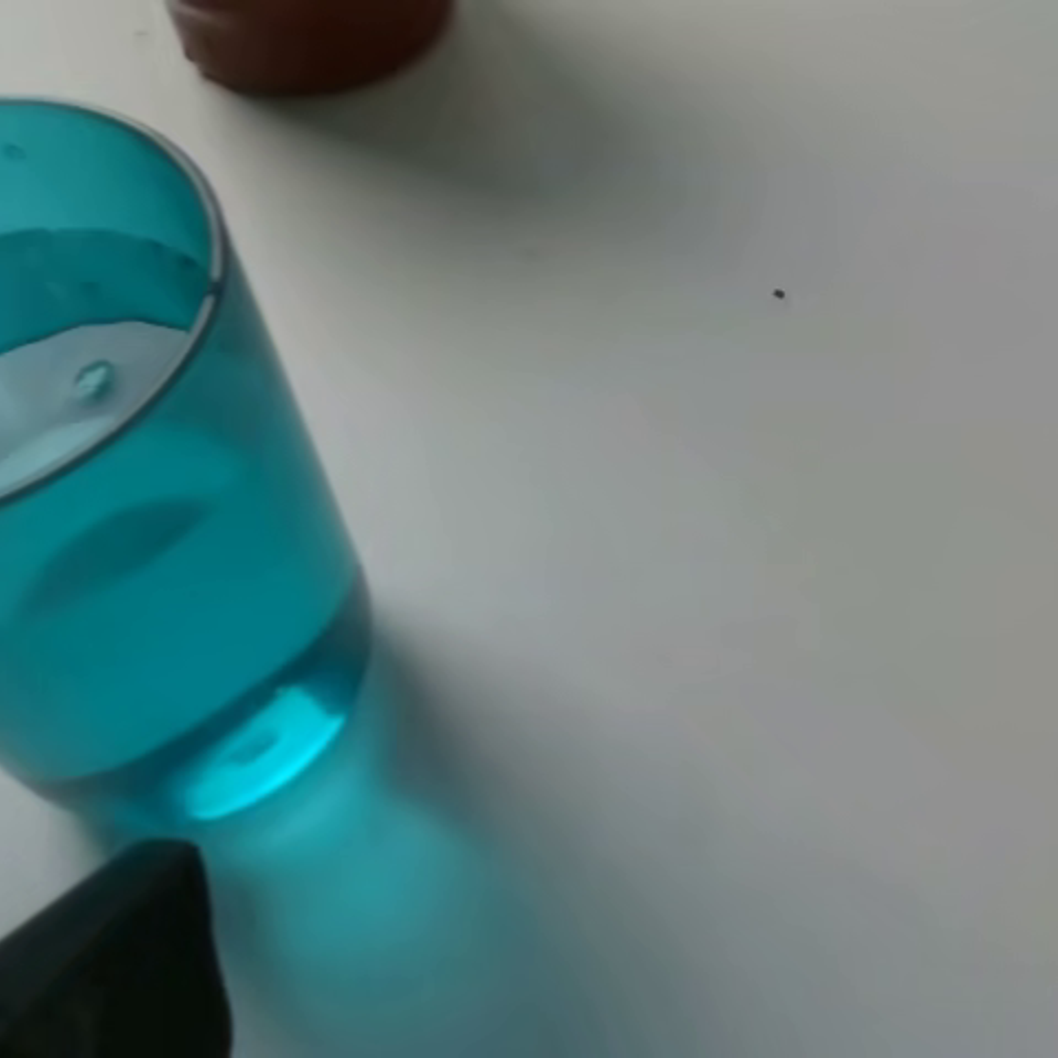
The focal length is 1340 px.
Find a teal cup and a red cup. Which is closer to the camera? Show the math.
Teal cup: pixel (131, 486), depth: about 15.2 cm
Red cup: pixel (307, 36), depth: about 30.6 cm
Depths: 15.2 < 30.6
Closer to the camera: teal cup
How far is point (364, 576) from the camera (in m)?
0.238
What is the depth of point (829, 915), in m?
0.215
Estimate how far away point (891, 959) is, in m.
0.211
